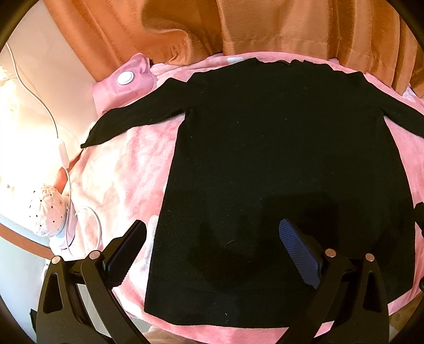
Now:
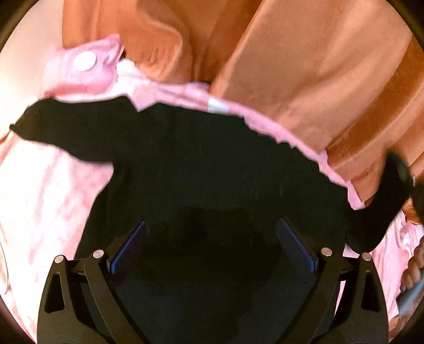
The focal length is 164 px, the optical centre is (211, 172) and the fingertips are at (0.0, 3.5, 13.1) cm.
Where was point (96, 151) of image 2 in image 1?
[167, 112]
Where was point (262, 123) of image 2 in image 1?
[271, 56]
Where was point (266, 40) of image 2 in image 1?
[232, 4]
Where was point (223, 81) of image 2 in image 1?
[228, 43]
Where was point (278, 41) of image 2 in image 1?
[240, 1]
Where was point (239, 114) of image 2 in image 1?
[251, 57]
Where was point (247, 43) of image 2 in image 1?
[224, 12]
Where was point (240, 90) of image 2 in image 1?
[242, 42]
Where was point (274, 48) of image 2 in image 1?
[240, 5]
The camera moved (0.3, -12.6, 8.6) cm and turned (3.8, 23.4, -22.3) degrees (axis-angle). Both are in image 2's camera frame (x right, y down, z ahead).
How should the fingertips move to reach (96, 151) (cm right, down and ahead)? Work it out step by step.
Same point in image 1: (167, 112)
Lens distortion: too large to triangulate
Estimated depth ≈ 18.8 cm
Right of the camera ≈ -16.3 cm
Down from the camera ≈ -2.9 cm
From the fingertips = (right, down, depth) - fingertips = (-16.3, -2.9, 18.8) - (0.0, 3.5, 13.1) = (-16.3, -6.4, 5.7) cm
Is that point where the fingertips would close? no
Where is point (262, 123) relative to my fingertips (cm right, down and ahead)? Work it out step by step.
Same point in image 1: (271, 56)
Lens distortion: too large to triangulate
Estimated depth ≈ 32.2 cm
Right of the camera ≈ 10.6 cm
Down from the camera ≈ -10.4 cm
From the fingertips = (right, down, depth) - fingertips = (10.6, -10.4, 32.2) - (0.0, 3.5, 13.1) = (10.6, -13.9, 19.1) cm
Is that point where the fingertips would close? no
